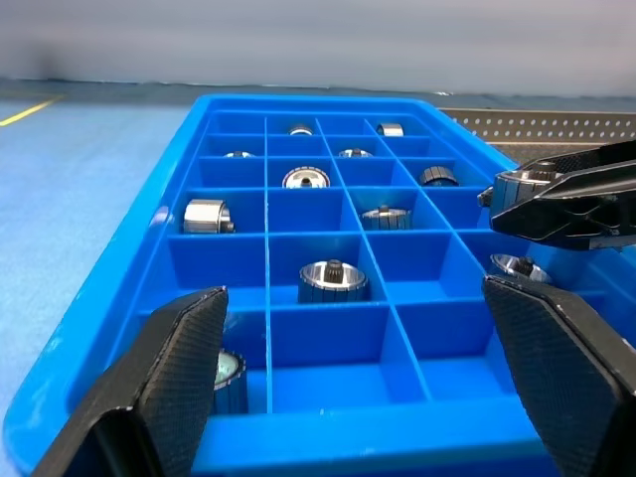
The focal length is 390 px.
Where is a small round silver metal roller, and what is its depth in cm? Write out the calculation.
Pixel: (328, 282)
Opposite edges: (299, 281), (367, 280)
Size in pixels = √((367 - 299)² + (281 - 280)²) = 68 px
Actual size ≈ 3.3 cm
Depth = focal length × actual size / size in pixels = 390 × 3.3 / 68 = 18.9 cm
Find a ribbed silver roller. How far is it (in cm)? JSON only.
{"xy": [383, 218], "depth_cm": 24.1}
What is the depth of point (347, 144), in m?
0.327
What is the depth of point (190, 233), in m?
0.215
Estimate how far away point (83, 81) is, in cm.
62.0
